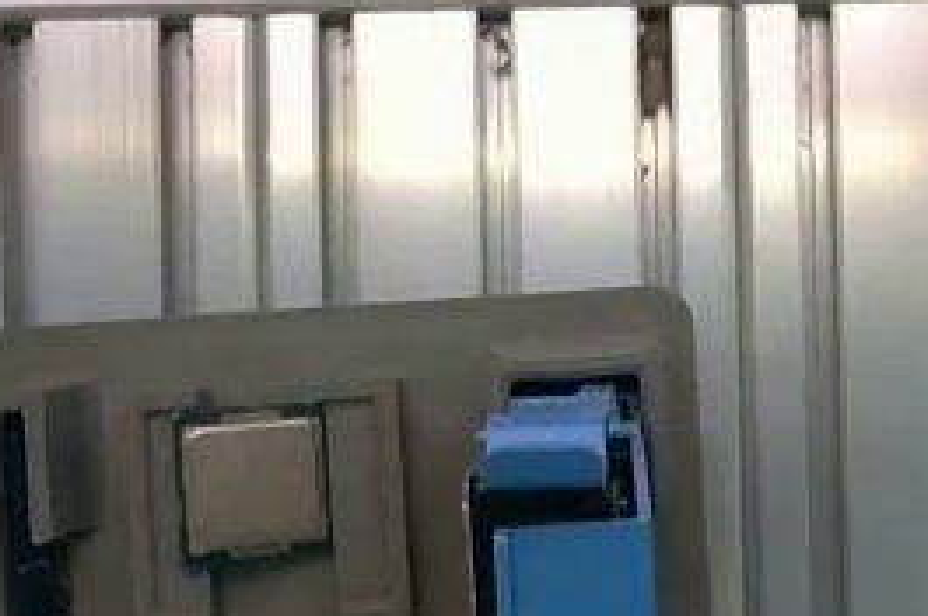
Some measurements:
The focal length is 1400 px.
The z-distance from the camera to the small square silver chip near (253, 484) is 33cm.
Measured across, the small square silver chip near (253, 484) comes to 3cm.
